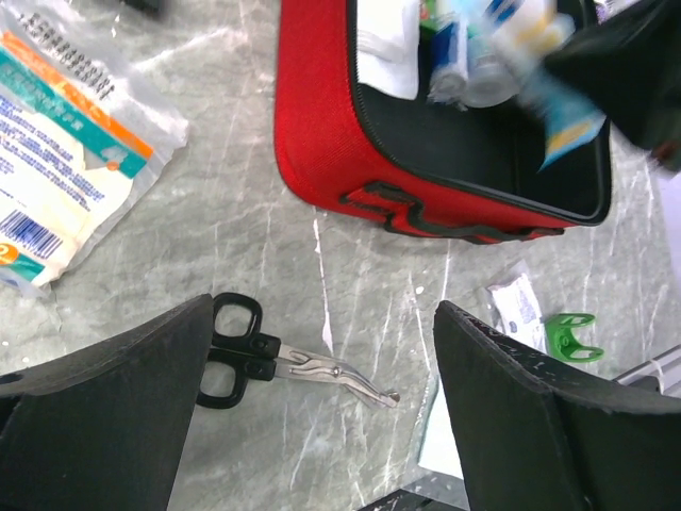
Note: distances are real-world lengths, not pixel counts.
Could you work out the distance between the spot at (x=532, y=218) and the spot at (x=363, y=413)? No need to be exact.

17 cm

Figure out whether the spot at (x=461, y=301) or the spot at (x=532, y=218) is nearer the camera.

The spot at (x=532, y=218)

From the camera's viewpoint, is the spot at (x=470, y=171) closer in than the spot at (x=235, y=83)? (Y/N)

N

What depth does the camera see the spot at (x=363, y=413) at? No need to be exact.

28 cm

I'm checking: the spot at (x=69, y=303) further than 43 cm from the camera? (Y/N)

N

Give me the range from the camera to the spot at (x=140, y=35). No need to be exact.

23 cm

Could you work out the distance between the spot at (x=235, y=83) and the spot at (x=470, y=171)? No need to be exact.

21 cm

